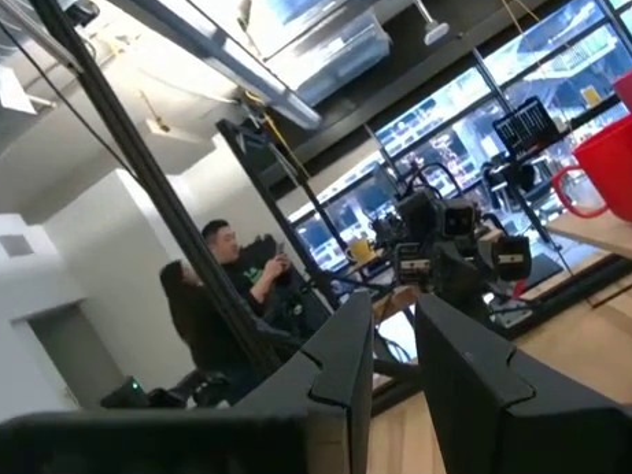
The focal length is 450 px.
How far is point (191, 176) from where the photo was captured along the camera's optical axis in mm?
3884

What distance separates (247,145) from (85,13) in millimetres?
966

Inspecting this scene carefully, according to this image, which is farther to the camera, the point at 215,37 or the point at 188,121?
the point at 188,121

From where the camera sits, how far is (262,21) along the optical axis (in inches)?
120.27

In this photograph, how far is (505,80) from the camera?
12.340 feet

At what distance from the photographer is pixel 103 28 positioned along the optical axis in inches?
101.50

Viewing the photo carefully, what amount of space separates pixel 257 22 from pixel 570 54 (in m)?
2.622

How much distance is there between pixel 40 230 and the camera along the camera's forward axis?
3933 mm

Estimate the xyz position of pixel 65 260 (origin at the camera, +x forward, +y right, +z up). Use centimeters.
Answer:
(386.7, -204.3, -19.6)

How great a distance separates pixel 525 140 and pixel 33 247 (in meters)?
4.169

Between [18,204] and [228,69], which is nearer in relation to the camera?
[228,69]

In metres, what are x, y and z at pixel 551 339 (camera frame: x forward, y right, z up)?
(0.620, 0.345, -0.150)

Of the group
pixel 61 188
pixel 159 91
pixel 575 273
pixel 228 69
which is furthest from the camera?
pixel 61 188

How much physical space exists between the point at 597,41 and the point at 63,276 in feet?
15.991

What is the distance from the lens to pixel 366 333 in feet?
0.263

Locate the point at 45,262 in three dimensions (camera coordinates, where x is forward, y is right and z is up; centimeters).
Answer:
(380.3, -215.6, -20.3)

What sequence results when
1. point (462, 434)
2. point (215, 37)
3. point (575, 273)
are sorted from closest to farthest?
1. point (462, 434)
2. point (575, 273)
3. point (215, 37)

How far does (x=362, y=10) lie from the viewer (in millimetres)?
3389

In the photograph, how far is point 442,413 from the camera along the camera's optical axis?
0.282 feet

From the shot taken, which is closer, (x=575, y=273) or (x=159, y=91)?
(x=575, y=273)

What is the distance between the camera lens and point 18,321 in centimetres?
338.0

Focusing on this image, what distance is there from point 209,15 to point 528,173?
9.275 ft

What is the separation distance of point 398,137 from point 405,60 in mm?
687
